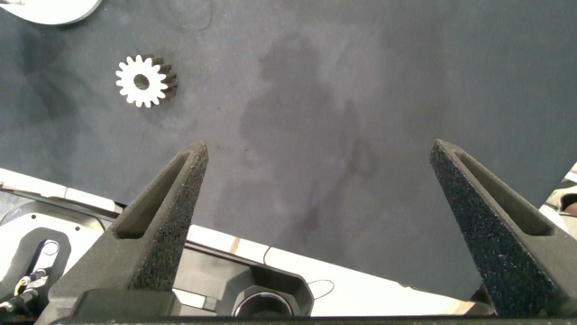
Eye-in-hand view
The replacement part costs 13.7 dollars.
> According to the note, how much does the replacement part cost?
The replacement part costs 13.7 dollars.
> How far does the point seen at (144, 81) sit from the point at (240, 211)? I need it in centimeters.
Straight line: 18.4 cm.
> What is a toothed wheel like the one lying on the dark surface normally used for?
It is used to pass turning motion from one part of a machine to another.
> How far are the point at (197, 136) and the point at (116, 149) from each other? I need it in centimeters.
Best guess: 9.9 cm.
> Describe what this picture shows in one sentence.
Two dark gripper fingers reach over a dark flat surface with a small pale gear on it, part of a white round object at the top left corner, and some equipment beyond the surface's lower edge.
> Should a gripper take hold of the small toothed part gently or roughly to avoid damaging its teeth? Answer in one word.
Gently
